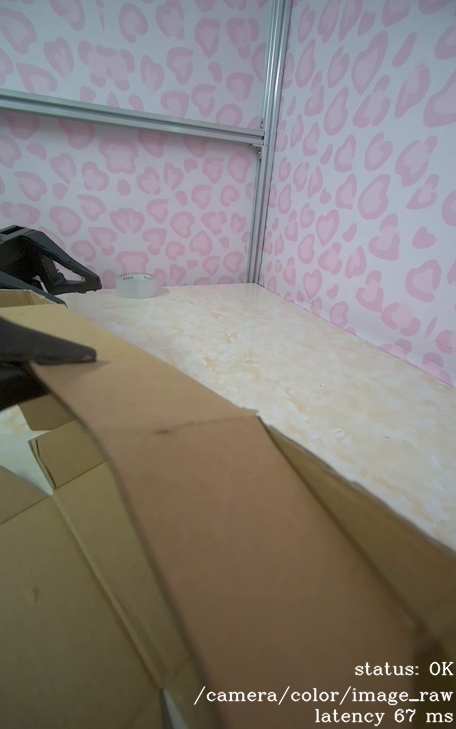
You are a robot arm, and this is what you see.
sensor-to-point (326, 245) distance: 60 centimeters.
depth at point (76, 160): 64 centimeters.
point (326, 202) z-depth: 59 centimeters.
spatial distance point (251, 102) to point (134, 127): 31 centimeters.
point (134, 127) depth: 61 centimeters.
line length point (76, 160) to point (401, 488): 89 centimeters.
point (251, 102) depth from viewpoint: 69 centimeters.
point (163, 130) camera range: 63 centimeters.
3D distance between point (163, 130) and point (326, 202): 42 centimeters.
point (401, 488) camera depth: 23 centimeters.
